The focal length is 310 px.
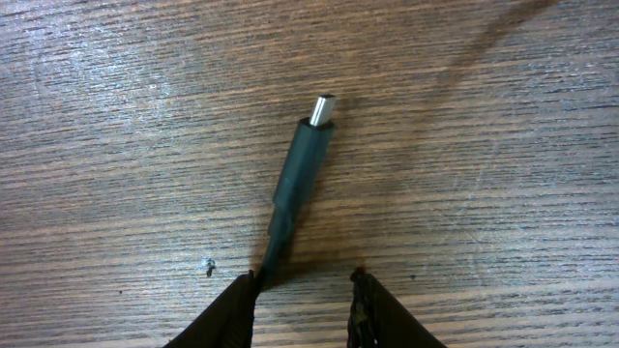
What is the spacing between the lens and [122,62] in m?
0.082

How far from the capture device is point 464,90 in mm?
78

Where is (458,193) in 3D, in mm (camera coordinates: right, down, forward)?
(42, 6, 87)

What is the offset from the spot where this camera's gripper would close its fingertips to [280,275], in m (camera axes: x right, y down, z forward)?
(-0.008, -0.003, 0.004)

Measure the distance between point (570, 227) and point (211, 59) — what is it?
4.27 inches

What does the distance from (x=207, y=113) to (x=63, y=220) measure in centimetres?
6.1

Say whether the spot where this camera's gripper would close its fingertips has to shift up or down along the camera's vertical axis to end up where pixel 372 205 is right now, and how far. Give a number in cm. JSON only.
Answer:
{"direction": "up", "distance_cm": 2.6}

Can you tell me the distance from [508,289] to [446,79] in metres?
0.066

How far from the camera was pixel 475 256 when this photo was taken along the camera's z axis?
0.092 m

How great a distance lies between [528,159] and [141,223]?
11.3cm

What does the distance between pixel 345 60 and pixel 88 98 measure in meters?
0.071

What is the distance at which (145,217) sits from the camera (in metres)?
0.096

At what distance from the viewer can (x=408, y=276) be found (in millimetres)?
95

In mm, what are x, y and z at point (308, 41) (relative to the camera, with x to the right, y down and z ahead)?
(0, -33, 78)

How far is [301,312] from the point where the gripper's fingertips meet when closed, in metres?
0.013

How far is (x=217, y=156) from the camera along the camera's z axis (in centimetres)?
8.8

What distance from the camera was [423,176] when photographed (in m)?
0.086

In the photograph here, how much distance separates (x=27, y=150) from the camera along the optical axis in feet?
0.302

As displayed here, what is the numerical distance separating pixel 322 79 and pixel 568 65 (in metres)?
0.059

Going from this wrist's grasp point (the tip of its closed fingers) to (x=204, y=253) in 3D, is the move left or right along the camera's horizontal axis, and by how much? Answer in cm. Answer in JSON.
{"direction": "left", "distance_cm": 3.2}

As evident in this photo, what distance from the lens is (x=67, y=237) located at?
10.0 centimetres

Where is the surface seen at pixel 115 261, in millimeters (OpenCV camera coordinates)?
(-62, 29, 102)
